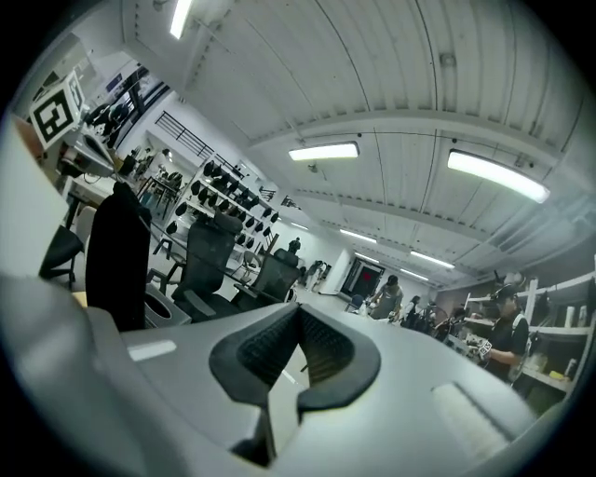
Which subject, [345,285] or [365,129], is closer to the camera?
[365,129]

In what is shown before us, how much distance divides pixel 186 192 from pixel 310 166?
2.128 metres

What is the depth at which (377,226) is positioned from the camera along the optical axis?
3.702 meters

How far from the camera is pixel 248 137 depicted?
9.138ft

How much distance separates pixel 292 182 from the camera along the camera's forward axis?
3948 millimetres

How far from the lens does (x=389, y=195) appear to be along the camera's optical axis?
2.316 meters

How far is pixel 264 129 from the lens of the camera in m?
2.317

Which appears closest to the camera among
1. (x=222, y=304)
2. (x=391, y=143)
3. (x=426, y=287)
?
(x=222, y=304)

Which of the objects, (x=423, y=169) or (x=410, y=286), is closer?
(x=423, y=169)

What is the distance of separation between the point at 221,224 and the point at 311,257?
4184mm

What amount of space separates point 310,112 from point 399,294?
3.397 metres

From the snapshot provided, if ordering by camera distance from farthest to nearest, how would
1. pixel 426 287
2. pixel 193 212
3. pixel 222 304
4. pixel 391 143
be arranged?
pixel 426 287 → pixel 193 212 → pixel 391 143 → pixel 222 304

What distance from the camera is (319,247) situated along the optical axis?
4910 mm

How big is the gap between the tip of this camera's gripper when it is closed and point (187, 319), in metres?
0.444

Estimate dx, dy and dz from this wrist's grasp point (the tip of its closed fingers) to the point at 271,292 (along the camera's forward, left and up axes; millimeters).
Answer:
(1562, 364, -677)

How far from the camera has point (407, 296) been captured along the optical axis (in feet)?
12.674

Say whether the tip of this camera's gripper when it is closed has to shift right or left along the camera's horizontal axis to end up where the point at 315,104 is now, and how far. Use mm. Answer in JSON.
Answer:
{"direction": "right", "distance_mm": 188}

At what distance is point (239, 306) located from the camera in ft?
3.935

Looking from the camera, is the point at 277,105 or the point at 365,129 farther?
the point at 277,105

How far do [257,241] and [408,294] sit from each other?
16.642 ft

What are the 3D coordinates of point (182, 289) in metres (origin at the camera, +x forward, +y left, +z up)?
(0.782, 0.831, -0.390)

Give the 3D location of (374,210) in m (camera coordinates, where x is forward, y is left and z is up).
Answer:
(2.738, -1.550, 0.501)

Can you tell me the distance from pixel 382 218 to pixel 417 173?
169.6 centimetres

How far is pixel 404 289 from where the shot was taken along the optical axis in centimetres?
395.3

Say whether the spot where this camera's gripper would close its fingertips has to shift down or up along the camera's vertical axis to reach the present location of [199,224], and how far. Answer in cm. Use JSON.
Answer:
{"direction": "up", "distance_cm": 11.7}

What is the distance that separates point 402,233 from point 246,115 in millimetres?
4438

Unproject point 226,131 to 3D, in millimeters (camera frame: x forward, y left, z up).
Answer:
(2537, 1670, 2298)
